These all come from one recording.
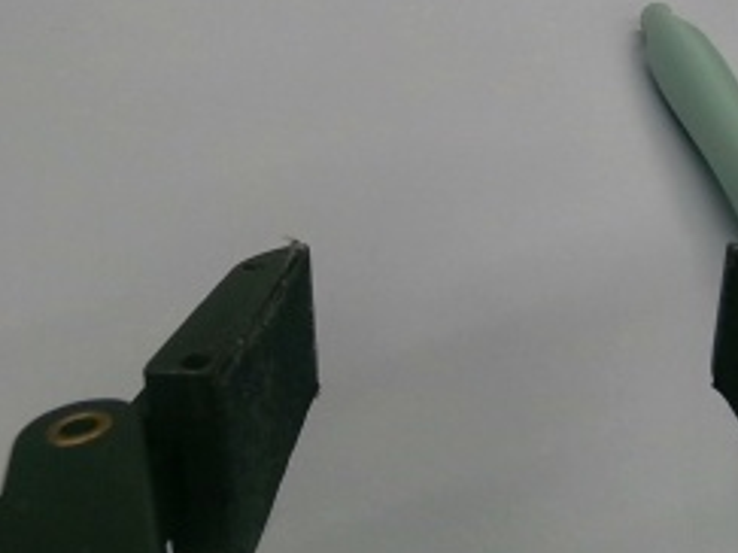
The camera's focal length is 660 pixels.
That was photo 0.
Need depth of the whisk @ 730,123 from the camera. 21.2 centimeters
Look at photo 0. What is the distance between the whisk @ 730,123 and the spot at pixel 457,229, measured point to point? 10.2 centimeters
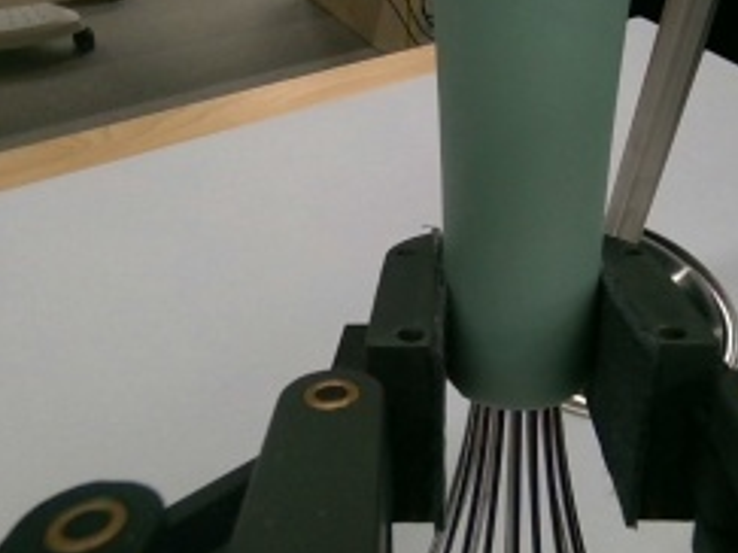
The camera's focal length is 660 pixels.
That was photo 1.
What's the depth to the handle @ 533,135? 7.6 centimeters
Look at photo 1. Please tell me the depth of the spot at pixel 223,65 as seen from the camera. 185.4 centimeters
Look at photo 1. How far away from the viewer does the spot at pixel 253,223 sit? 39.2 centimeters
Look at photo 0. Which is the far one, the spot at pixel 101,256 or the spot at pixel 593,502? the spot at pixel 101,256
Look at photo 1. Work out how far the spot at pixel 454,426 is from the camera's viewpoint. 29.3 centimeters
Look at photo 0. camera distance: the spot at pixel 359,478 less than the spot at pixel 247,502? no
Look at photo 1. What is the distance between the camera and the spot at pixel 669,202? 40.5 centimeters
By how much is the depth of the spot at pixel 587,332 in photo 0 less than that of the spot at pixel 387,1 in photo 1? 156.5 centimeters
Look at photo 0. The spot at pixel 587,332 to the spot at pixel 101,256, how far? 15.3 centimeters
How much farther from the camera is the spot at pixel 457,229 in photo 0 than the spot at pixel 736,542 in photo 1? 15.3 centimeters
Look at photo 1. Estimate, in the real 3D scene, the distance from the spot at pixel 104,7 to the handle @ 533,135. 233.9 centimeters
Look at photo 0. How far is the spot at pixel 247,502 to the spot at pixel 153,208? 16.7 centimeters
